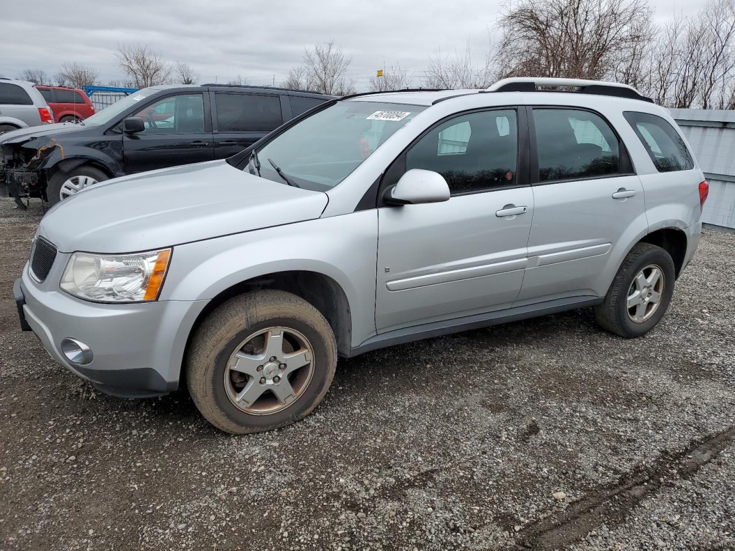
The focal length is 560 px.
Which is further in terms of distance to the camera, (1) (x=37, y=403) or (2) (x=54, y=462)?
(1) (x=37, y=403)

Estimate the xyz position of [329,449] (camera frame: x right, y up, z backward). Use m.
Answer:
(-0.19, -0.86, -2.77)

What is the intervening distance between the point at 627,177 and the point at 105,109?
682cm

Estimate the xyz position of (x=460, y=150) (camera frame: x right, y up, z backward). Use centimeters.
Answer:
(55, 73, -330)

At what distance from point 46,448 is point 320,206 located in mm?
1750

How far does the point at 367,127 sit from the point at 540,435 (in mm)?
1986

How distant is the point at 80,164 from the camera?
7086 millimetres

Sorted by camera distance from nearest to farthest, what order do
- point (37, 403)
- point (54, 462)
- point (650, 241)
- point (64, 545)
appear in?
1. point (64, 545)
2. point (54, 462)
3. point (37, 403)
4. point (650, 241)

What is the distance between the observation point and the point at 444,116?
126 inches

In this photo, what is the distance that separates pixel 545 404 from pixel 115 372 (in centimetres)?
231

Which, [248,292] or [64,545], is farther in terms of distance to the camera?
[248,292]

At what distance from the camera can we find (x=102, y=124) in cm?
722

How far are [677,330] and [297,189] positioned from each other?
3.37 m

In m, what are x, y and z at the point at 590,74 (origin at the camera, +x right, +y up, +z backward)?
(6.66, 6.02, -16.83)

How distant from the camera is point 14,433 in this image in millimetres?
2783

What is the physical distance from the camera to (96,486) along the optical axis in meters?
2.45

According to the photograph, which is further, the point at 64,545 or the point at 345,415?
the point at 345,415

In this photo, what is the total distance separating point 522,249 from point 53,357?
2.60 meters

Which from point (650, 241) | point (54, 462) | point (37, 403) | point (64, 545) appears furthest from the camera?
point (650, 241)

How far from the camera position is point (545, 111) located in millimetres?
3588

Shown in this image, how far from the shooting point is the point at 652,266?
4082 millimetres

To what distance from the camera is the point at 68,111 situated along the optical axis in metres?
19.3

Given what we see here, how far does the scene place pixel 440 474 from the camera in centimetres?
261
